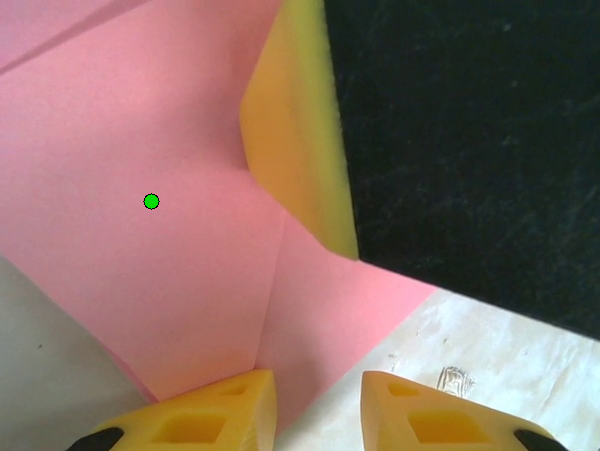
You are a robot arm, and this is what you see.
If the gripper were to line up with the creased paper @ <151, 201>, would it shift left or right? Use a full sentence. With respect to the fingers, the creased paper @ <151, 201> is located on the left.
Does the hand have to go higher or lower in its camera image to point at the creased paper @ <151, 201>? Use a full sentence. Pointing the TCP at the creased paper @ <151, 201> means moving it in the image up.
